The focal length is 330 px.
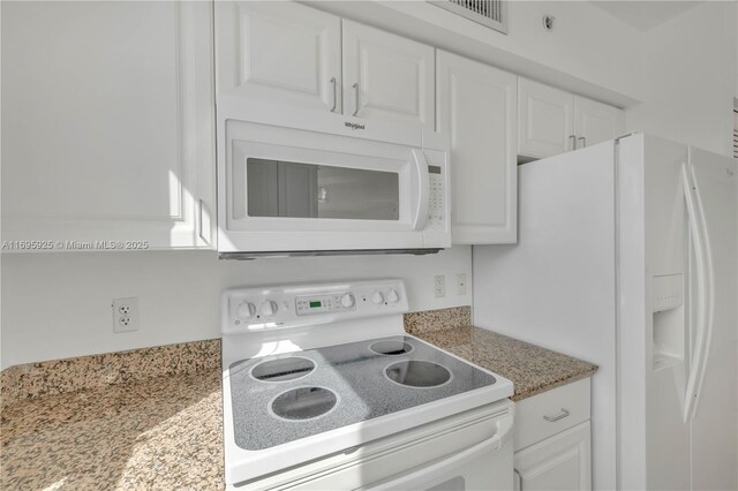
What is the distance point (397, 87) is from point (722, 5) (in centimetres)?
180

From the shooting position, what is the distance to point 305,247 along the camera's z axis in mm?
1021

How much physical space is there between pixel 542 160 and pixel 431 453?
1.22 meters

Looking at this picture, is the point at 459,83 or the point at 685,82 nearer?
the point at 459,83

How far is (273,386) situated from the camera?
1008 millimetres

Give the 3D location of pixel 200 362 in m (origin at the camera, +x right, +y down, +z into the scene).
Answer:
(-0.62, 0.43, 1.22)

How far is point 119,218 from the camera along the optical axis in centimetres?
85

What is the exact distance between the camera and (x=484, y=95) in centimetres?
139

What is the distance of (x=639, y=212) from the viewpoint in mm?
1088

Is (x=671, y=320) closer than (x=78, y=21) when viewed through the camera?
No

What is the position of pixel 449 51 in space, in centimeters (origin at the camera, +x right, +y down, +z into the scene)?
(33, -80, 136)

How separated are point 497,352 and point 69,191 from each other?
58.9 inches

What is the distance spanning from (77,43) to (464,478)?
4.97 ft

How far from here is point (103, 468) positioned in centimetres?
68

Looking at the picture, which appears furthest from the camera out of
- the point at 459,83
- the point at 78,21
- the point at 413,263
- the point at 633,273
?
the point at 413,263

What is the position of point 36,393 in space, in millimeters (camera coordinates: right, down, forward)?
(-1012, 451, 1003)

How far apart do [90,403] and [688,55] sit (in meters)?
3.01

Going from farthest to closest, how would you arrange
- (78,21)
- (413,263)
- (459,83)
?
(413,263), (459,83), (78,21)

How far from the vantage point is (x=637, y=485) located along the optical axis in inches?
44.1

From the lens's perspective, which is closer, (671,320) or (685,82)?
(671,320)

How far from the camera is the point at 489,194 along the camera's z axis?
1.42 m

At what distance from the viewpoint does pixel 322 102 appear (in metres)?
1.10

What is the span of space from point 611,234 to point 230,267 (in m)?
1.41
